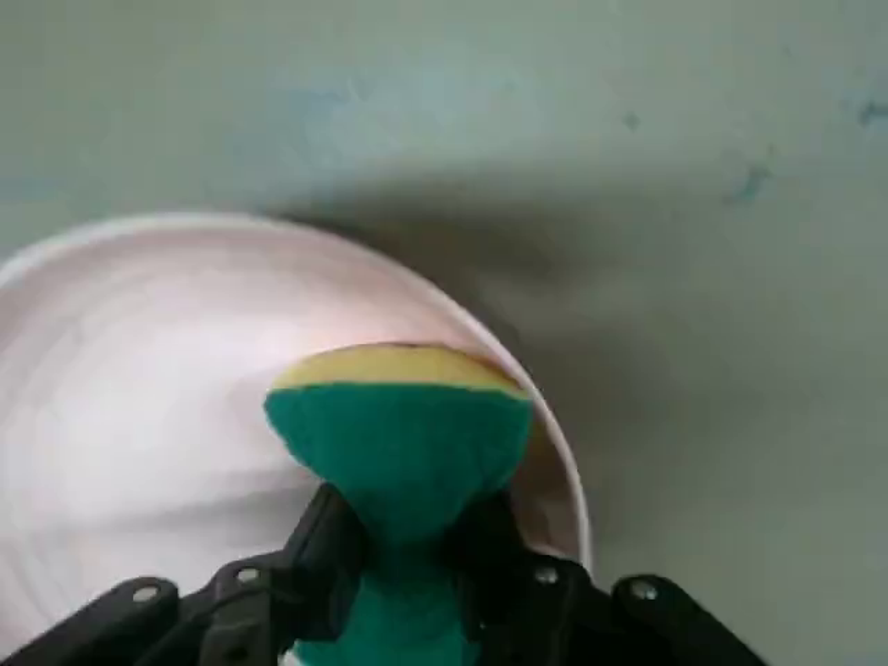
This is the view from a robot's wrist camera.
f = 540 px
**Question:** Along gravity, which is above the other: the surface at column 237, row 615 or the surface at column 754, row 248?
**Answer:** surface at column 237, row 615

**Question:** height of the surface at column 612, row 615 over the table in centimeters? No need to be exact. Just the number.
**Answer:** 7

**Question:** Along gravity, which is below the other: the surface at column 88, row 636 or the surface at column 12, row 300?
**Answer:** surface at column 12, row 300

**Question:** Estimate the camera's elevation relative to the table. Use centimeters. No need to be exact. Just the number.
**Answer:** 15

